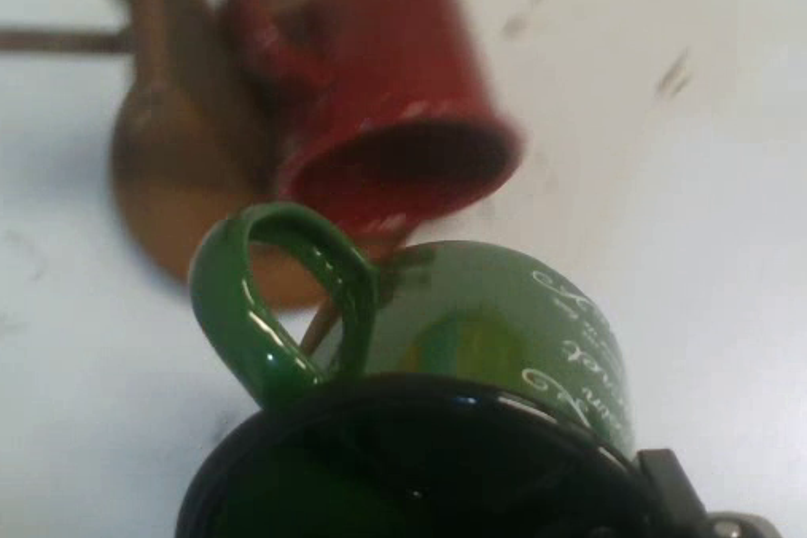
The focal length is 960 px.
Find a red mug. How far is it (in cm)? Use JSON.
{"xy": [395, 140], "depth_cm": 40.6}
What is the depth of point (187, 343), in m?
0.453
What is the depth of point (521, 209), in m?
0.459
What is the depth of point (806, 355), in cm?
44.7
